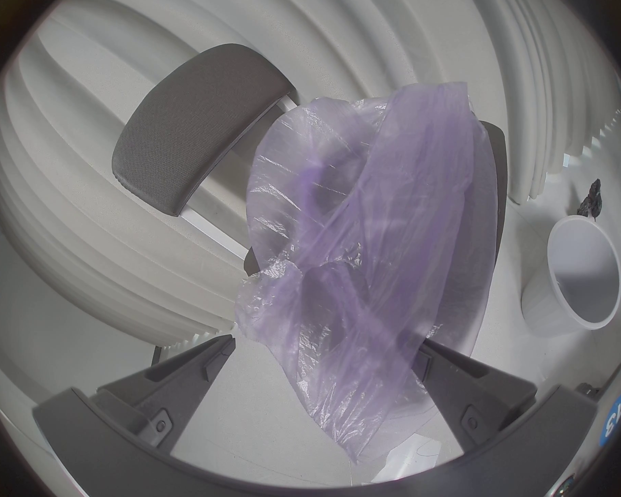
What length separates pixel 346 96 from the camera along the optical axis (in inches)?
11.29

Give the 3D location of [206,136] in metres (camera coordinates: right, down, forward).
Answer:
(-0.196, -0.211, 0.269)

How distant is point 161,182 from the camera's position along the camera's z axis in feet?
0.818

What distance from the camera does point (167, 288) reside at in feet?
2.027

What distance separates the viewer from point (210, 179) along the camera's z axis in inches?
15.72

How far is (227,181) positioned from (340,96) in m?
0.335

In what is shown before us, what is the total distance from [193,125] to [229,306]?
0.722 m

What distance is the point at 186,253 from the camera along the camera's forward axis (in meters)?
0.527

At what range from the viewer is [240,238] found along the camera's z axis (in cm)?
53.5

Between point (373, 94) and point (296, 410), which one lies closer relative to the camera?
point (373, 94)

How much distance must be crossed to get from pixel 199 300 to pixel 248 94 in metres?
0.783

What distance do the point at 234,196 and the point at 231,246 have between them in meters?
0.169

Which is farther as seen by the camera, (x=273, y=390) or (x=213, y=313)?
(x=213, y=313)

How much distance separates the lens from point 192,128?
0.250 metres

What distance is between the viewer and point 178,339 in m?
1.209

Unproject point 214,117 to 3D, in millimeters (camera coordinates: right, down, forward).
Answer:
(-184, -251, 264)

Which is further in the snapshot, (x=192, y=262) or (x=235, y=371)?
(x=235, y=371)

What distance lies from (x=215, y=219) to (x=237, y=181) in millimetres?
134

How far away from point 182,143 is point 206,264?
0.433 meters

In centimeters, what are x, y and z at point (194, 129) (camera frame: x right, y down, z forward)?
(-21.5, -22.0, 25.3)

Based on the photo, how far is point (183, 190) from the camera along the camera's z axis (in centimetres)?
27.6

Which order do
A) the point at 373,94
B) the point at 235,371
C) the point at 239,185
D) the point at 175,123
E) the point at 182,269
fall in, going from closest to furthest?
the point at 175,123
the point at 373,94
the point at 239,185
the point at 182,269
the point at 235,371

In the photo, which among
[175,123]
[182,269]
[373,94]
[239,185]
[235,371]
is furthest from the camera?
[235,371]
